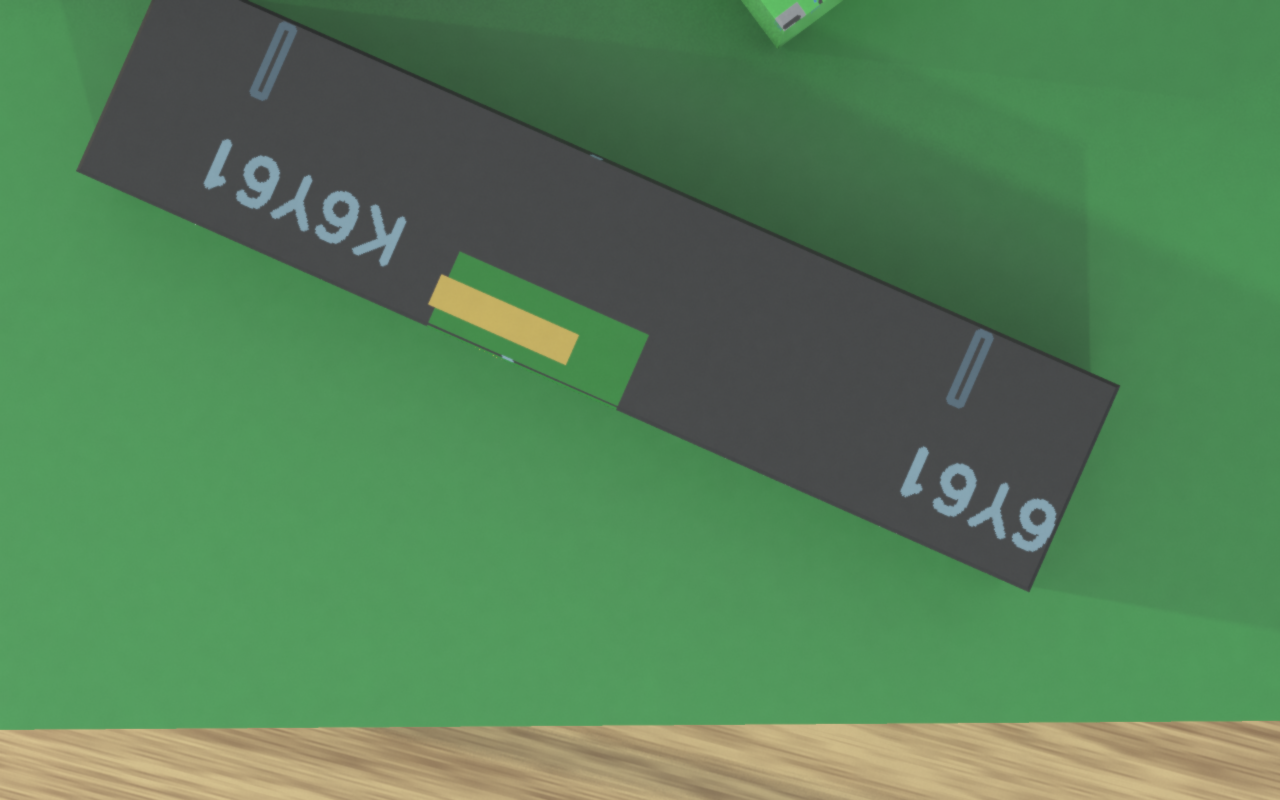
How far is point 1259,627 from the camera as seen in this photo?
0.645 m

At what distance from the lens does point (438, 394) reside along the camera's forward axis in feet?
2.118

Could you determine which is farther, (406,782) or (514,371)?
(406,782)

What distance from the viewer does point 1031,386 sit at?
23.80 inches

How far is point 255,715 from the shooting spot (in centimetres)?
64.5

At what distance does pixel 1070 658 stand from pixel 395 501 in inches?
5.65

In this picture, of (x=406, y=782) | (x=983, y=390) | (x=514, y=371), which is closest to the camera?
(x=983, y=390)

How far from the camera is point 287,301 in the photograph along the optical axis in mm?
646

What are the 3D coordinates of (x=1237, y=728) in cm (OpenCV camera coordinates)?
(17.1, 9.4, 89.1)

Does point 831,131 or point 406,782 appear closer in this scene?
point 831,131

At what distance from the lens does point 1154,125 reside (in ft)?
2.119

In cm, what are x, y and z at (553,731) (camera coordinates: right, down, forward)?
(-2.5, 9.5, 89.1)

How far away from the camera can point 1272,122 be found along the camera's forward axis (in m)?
0.646

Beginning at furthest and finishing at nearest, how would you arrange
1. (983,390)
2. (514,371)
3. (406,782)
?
1. (406,782)
2. (514,371)
3. (983,390)

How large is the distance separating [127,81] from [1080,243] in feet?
0.647

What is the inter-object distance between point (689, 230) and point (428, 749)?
32.3 cm

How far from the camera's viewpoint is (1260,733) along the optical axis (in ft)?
2.923

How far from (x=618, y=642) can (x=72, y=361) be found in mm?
127

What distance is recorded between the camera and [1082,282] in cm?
64.6

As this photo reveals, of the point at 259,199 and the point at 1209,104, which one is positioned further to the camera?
the point at 1209,104

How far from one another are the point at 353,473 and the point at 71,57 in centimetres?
10.4

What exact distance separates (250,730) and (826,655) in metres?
0.291

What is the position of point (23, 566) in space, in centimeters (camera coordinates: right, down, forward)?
(-12.8, 3.4, 64.5)
